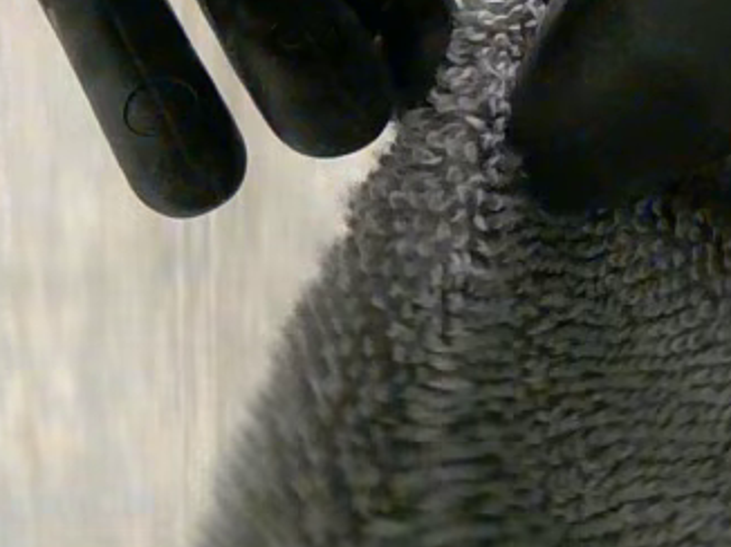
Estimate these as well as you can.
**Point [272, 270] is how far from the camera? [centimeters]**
Point [272, 270] sits about 66.4 centimeters away.

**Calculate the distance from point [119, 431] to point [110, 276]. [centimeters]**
10.6 centimeters

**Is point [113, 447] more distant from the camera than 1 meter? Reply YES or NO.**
NO

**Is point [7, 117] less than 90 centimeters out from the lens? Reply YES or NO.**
YES

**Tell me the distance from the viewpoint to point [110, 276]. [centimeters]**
About 62.1 centimeters.

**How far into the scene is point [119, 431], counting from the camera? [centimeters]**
Roughly 62.8 centimeters from the viewpoint.

